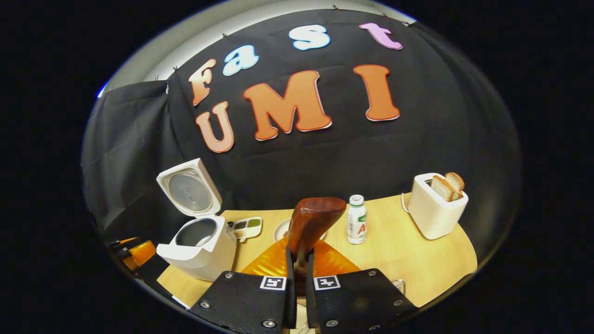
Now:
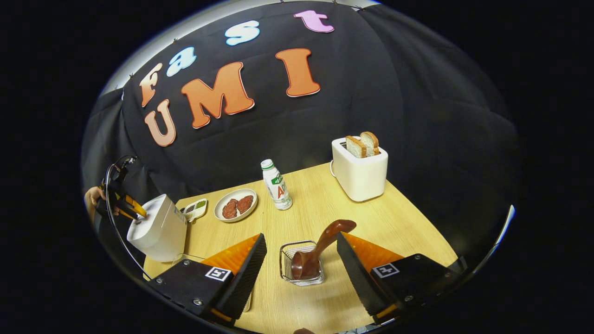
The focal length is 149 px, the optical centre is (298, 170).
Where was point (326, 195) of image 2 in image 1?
[400, 232]
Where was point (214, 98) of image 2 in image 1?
[284, 109]
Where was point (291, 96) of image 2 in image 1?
[371, 119]
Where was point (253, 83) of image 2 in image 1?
[330, 98]
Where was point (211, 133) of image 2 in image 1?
[276, 149]
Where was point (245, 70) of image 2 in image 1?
[321, 81]
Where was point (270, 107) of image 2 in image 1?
[346, 128]
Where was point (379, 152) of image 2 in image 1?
[462, 195]
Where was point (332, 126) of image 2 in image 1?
[406, 157]
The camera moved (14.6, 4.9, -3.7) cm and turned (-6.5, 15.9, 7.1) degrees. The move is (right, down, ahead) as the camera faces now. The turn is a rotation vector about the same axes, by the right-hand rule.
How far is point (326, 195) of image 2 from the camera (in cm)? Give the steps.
In image 1: (400, 232)
Lens distortion: too large to triangulate
Depth: about 51.0 cm
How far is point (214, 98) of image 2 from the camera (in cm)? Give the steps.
In image 1: (284, 109)
Lens distortion: too large to triangulate
Depth: about 55.9 cm
